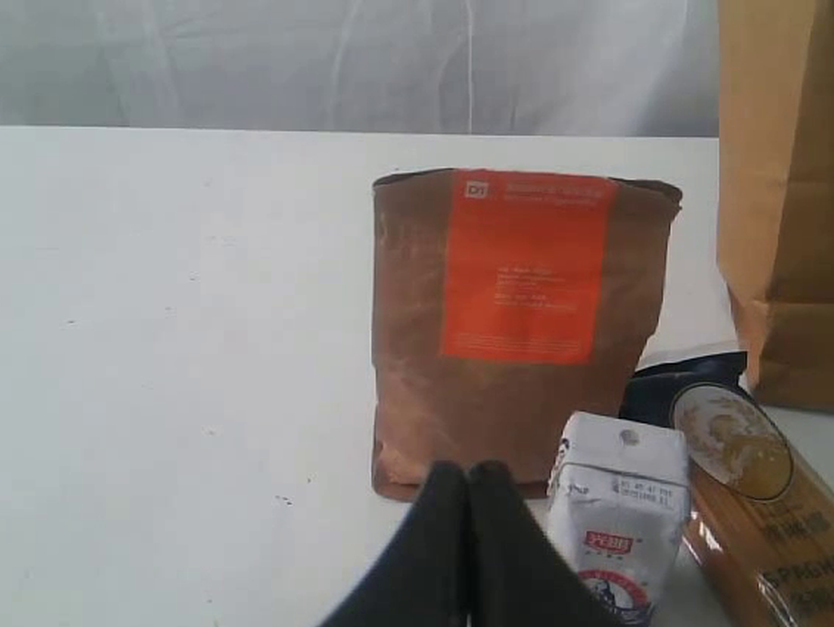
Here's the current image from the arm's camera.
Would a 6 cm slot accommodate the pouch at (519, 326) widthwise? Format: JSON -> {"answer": false}
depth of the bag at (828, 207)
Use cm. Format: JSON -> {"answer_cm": 35.6}
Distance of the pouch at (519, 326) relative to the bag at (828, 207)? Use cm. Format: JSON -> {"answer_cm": 17.1}
